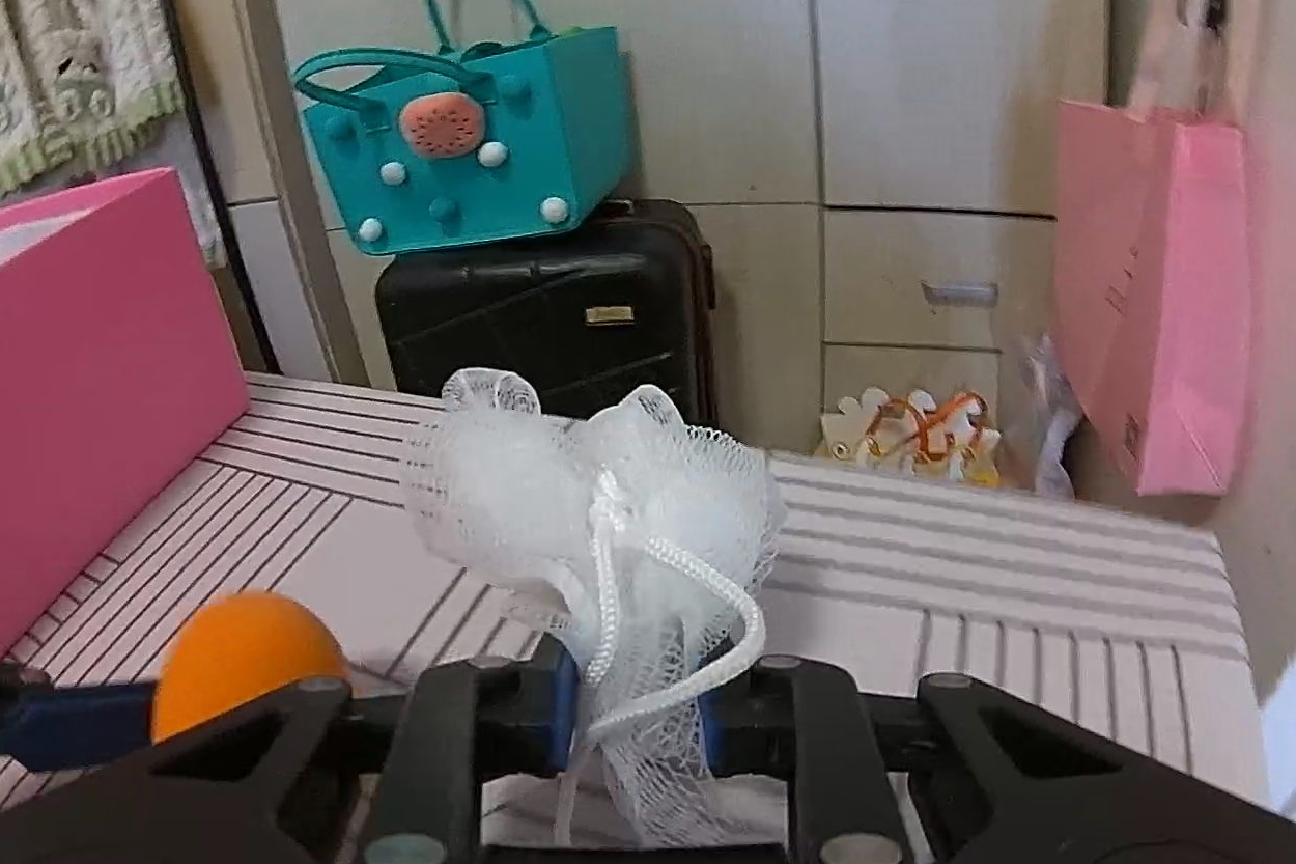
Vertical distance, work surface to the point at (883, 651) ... 0.0 centimeters
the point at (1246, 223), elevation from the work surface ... 2.3 centimeters
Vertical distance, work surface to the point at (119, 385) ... 4.9 centimeters
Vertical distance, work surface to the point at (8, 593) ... 1.7 centimeters
